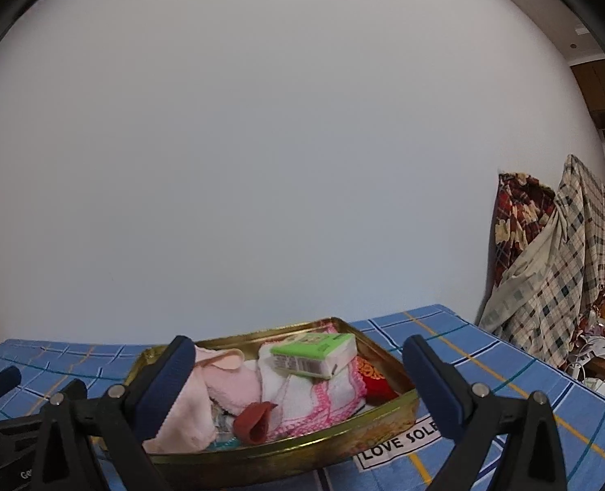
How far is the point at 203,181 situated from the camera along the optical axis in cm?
35.3

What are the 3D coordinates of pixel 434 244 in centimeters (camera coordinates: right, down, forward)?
(26.2, -0.6, 45.1)

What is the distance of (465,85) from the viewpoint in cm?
41.3

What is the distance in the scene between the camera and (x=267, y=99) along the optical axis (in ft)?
1.15

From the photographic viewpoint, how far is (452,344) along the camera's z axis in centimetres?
29.8

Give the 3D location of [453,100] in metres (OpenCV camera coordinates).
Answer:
(0.333, -0.330, 0.413)

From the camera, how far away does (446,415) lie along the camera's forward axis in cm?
5.8

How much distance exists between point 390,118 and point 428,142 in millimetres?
93

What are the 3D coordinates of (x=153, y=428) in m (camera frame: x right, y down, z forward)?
(-0.051, 0.061, 0.057)

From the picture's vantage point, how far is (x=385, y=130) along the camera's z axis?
39.5cm

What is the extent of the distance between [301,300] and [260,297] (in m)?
0.07

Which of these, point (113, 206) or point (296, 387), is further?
point (113, 206)

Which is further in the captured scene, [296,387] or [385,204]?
[385,204]

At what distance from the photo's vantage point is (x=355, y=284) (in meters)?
0.43

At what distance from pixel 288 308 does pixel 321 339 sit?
0.677 feet

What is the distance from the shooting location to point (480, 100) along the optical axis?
1.410 feet

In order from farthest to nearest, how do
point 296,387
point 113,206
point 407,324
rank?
point 407,324, point 113,206, point 296,387

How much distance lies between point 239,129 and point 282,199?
0.13 m

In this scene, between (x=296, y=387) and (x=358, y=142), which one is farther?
(x=358, y=142)

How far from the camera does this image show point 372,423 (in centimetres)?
14.2

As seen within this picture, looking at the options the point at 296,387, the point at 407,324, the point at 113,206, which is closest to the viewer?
the point at 296,387

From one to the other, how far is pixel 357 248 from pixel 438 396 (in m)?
0.36

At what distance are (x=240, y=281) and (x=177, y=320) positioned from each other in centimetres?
12.9
